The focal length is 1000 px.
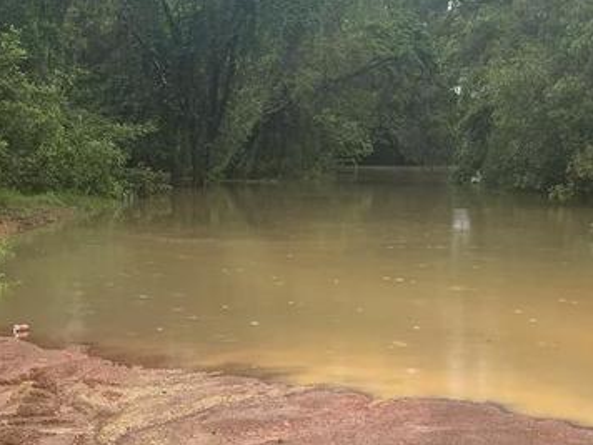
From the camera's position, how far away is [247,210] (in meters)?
24.9

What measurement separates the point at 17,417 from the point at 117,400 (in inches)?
30.6

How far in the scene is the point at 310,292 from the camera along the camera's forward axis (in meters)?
11.8

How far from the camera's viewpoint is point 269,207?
26278mm

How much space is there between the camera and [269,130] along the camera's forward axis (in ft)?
138

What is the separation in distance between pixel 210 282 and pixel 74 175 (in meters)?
13.2

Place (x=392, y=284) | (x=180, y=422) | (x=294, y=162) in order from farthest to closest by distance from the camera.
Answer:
1. (x=294, y=162)
2. (x=392, y=284)
3. (x=180, y=422)

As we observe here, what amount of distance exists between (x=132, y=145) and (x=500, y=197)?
482 inches

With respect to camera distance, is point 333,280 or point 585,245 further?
point 585,245

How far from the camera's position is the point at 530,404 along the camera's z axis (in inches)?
277

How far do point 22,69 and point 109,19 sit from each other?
907 cm

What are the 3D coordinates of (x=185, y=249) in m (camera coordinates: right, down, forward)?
(-1.80, 0.43, 16.22)

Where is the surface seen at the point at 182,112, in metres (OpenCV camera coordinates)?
(-3.94, -3.80, 34.68)

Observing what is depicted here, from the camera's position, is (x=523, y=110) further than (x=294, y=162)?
No

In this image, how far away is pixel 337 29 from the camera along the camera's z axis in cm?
3710

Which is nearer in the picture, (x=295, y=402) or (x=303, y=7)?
(x=295, y=402)

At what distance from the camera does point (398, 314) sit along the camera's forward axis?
10.5m

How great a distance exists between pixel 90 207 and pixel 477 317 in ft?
50.3

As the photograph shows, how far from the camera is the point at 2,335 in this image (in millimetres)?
9126

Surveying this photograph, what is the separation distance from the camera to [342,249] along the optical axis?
16.4 m

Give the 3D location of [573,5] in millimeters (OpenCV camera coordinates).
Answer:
(7812, -6097, 28031)

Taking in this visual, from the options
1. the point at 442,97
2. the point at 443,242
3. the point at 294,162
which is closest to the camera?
the point at 443,242

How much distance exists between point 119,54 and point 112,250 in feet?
63.8
